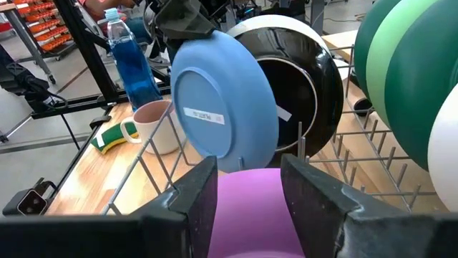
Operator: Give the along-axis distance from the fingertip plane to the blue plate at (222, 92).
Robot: 14.8 centimetres.
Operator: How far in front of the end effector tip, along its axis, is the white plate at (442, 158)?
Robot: 9.2 centimetres.
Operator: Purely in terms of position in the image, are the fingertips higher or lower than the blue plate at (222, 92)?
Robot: Lower.
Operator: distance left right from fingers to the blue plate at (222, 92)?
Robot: 1.9 centimetres to the left.
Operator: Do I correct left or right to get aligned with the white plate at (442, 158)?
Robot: Right.
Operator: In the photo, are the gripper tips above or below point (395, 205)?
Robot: Above.
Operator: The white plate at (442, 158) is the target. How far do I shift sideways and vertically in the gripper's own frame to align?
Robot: 18.2 centimetres to the right and 4.3 centimetres down.
